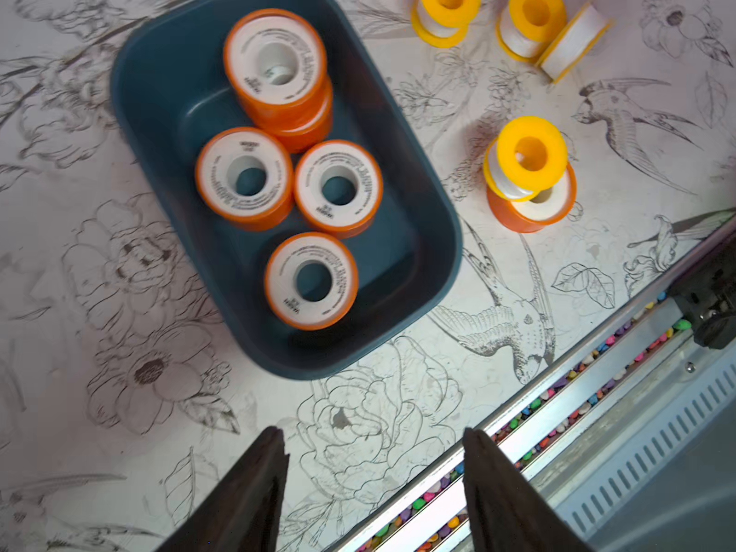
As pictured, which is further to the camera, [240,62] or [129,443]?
[129,443]

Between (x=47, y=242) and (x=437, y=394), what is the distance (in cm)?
33.3

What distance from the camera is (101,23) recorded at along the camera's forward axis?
0.872 feet

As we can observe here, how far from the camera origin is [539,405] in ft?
0.90

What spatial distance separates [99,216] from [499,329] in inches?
13.58

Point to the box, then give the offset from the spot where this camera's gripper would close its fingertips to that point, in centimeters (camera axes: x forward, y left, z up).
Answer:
(149, 109), offset (12.9, 15.9, 16.1)

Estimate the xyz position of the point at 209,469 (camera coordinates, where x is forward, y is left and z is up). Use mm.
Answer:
(246, 123, -141)

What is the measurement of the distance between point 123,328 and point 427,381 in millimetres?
247

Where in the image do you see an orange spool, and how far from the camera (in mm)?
(535,211), 261 mm

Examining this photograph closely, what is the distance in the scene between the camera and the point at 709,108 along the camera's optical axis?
316 millimetres

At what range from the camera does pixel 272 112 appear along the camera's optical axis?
224mm

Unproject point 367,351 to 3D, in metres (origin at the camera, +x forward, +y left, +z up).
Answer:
(0.206, 0.001, -0.047)

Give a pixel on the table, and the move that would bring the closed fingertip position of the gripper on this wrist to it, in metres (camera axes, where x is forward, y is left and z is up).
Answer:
(94,287), offset (0.153, 0.217, 0.040)

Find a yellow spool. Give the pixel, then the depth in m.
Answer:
(528, 155), 0.250 m

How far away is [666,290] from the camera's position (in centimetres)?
29.5

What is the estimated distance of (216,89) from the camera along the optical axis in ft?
0.86

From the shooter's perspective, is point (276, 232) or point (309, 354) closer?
point (309, 354)

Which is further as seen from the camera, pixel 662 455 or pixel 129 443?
pixel 662 455

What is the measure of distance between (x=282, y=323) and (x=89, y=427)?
6.22 inches

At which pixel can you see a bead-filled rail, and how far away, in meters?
(568, 378), 0.282 meters

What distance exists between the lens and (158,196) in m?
0.20

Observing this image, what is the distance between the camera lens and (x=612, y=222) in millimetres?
295
